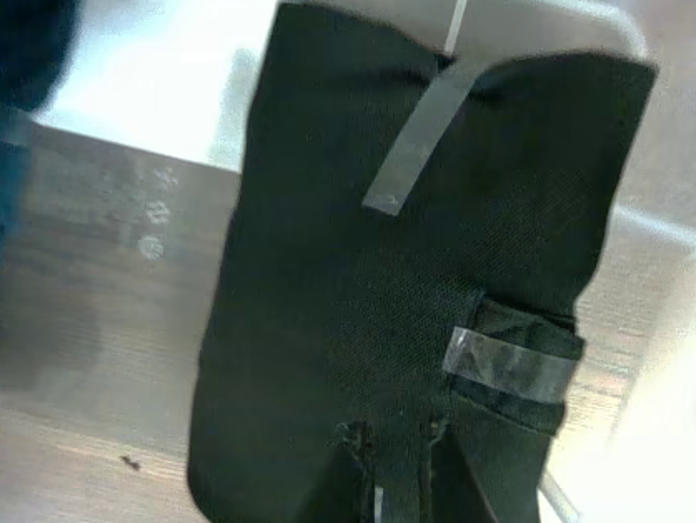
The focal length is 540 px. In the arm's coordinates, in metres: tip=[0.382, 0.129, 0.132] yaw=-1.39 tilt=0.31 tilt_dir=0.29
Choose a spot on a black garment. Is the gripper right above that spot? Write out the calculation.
Black garment: pixel (353, 282)
Spot straight below the gripper: (381, 339)
Error right in the image ≈ -0.009 m
Error up in the image ≈ 0.017 m
Image right, in the arm's axes = (cos(yaw), sin(yaw)) = (cos(-1.39), sin(-1.39)) = (0.180, -0.984)
Image up, in the arm's axes = (-sin(yaw), cos(yaw)) = (0.984, 0.180)
Move = error right · image right + error up · image up = -0.009 · (0.180, -0.984) + 0.017 · (0.984, 0.180) = (0.015, 0.012) m
Goal = tip + move = (0.382, 0.129) + (0.015, 0.012) = (0.397, 0.141) m
Distance to move = √(0.015² + 0.012²) = 0.019 m
Lined up (within 0.02 m)? 0.019 < 0.02, so yes
